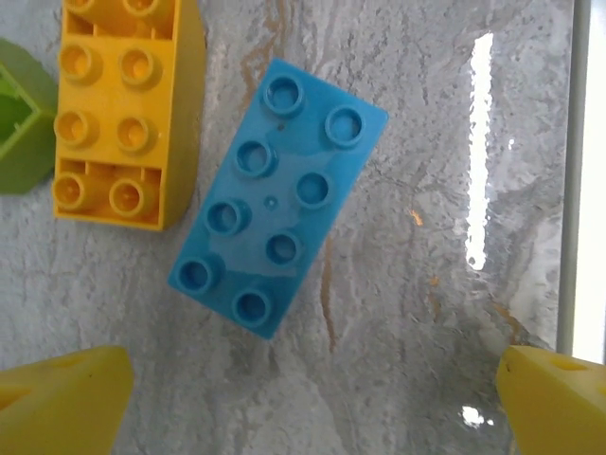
Moving the blue lego at pixel column 277, row 196 over to the orange lego at pixel column 128, row 109 requires a horizontal shift in the frame to the left.
In image terms, the vertical direction the blue lego at pixel column 277, row 196 must move to reach the orange lego at pixel column 128, row 109 is up.
